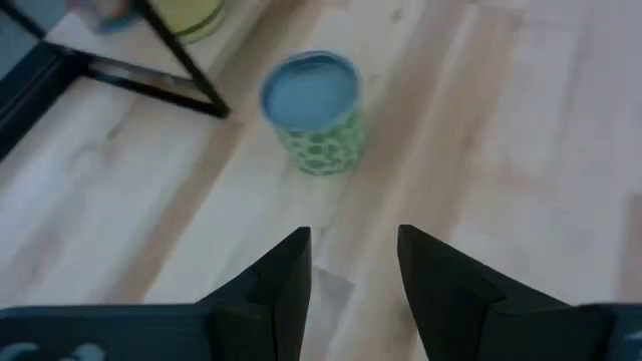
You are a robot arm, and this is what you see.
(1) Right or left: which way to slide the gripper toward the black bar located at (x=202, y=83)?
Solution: Left.
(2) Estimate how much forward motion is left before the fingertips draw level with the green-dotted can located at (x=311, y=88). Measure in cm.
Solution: 12.3 cm.
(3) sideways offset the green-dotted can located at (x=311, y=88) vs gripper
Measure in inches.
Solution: 0.7 in to the left.
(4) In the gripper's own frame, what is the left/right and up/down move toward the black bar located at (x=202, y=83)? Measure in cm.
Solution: 10.3 cm to the left; 4.3 cm up.
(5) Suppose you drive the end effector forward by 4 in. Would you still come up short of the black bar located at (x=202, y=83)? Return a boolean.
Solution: True
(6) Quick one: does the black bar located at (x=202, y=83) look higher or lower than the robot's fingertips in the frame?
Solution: Higher.
